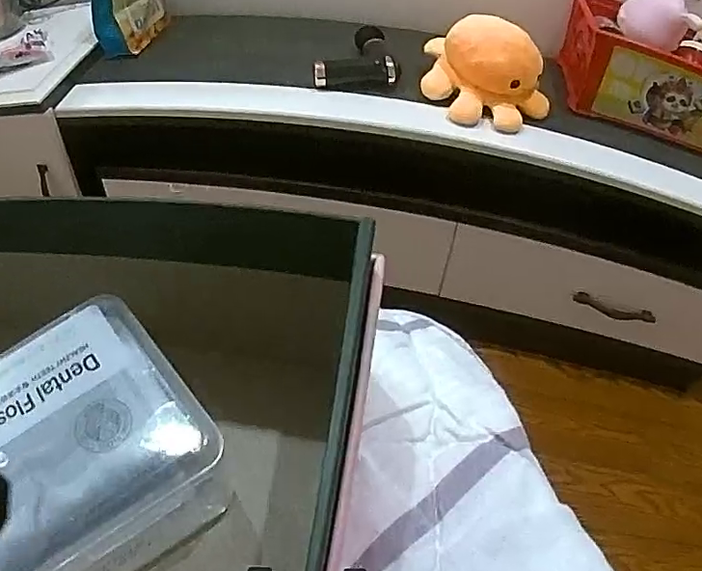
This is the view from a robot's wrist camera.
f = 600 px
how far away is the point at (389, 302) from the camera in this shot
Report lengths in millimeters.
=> 1070
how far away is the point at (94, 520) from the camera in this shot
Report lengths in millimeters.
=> 105
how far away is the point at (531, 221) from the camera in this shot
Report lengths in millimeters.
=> 881
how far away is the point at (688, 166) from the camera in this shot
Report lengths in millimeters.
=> 842
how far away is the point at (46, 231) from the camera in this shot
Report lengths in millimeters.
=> 139
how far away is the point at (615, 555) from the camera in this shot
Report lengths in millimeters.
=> 818
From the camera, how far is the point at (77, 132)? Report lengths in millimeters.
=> 882
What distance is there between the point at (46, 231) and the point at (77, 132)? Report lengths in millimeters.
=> 861
